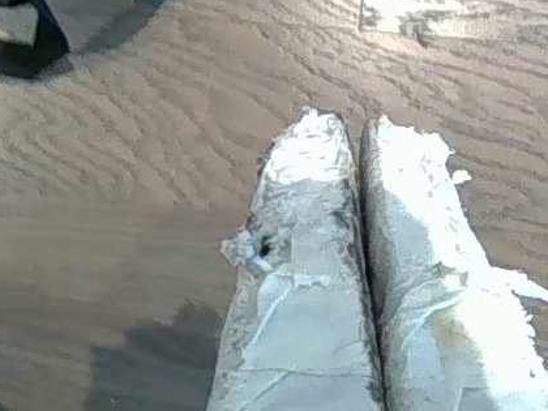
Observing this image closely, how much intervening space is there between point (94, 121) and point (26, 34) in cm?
7.5

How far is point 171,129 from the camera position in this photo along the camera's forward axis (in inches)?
22.96

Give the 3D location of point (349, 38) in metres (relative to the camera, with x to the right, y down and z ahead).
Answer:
(0.051, -0.113, 0.572)

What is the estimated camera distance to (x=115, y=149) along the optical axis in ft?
1.92

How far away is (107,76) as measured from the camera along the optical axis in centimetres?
58.0

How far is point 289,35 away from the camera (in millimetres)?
573

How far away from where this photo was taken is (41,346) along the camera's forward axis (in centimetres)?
60.3

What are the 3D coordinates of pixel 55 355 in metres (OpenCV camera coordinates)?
(-0.155, 0.107, 0.604)

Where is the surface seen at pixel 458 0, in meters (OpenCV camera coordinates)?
(0.125, -0.138, 0.567)

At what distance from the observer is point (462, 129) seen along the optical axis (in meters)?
0.58

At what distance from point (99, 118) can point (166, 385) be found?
7.65 inches

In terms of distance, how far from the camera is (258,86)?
578mm

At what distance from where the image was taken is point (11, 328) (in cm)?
60.3

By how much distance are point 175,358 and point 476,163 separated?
0.823ft

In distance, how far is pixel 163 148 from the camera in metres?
0.58
